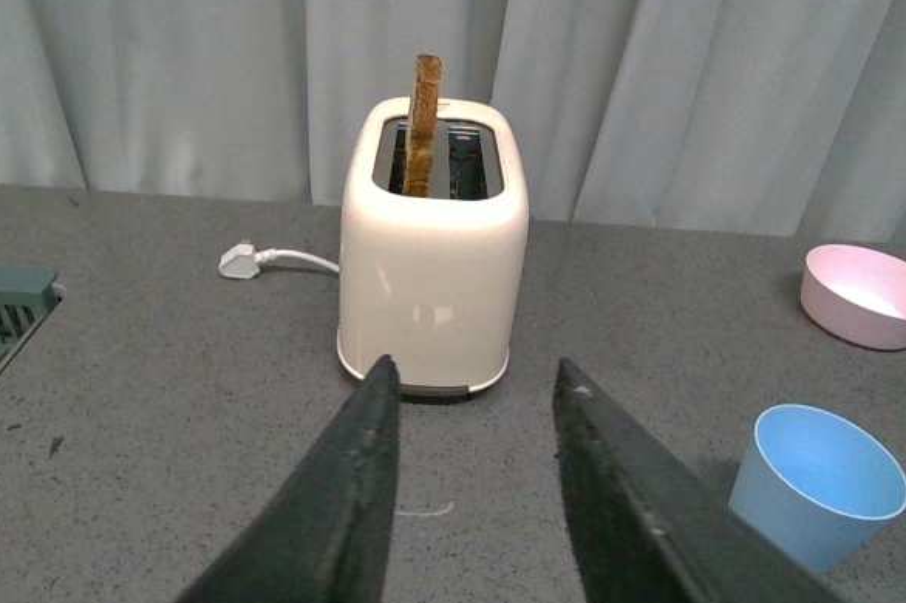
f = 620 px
<question>Determine whether the toaster is within 60 cm of the end-effector fingertips.</question>
<answer>Yep.</answer>
